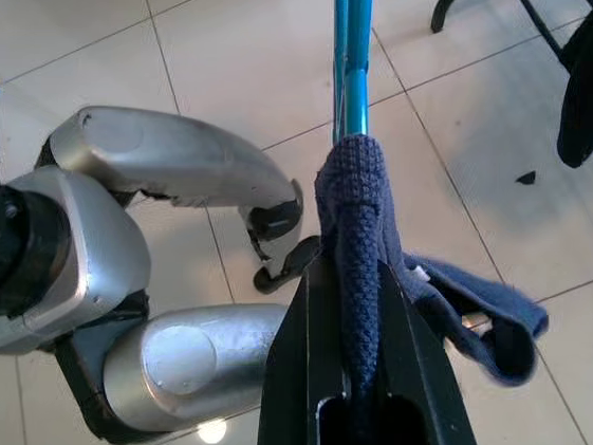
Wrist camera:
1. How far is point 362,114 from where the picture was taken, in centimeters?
9.8cm
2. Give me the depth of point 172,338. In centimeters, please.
31.2cm
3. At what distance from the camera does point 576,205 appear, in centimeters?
76.5cm
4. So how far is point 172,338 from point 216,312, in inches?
1.8in
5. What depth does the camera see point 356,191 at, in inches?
3.1in
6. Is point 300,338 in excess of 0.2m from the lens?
no
